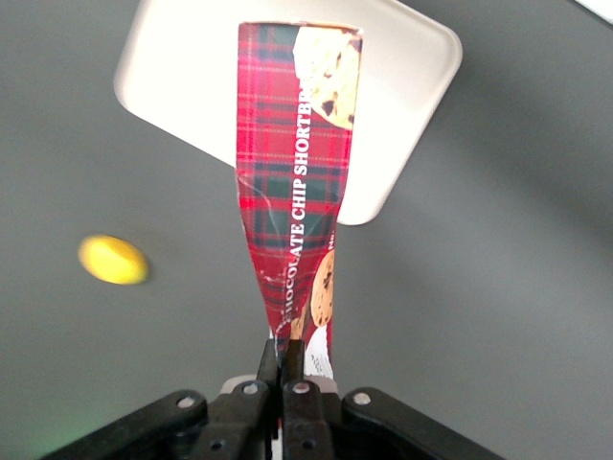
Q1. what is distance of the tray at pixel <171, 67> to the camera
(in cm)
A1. 46.4

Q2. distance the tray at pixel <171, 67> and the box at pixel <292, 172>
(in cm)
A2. 42.8

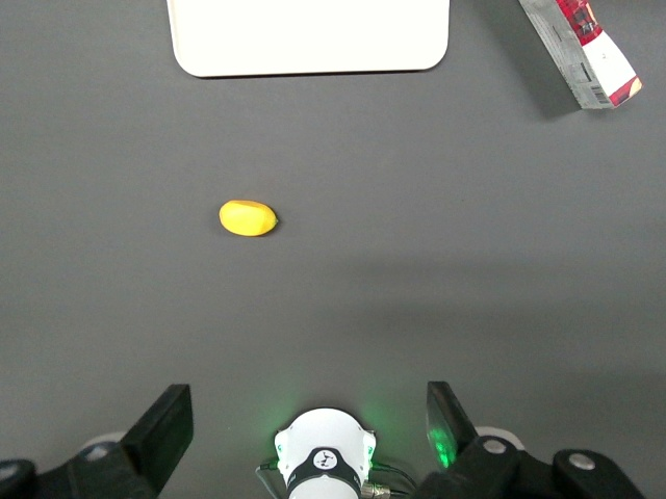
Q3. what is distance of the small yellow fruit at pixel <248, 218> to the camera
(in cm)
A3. 60.3

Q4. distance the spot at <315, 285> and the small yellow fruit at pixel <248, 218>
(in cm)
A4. 15.6

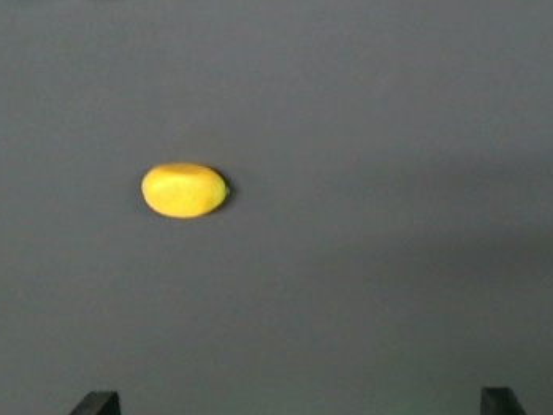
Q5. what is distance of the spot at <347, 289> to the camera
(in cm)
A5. 67.8

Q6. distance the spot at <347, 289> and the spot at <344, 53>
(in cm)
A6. 25.6

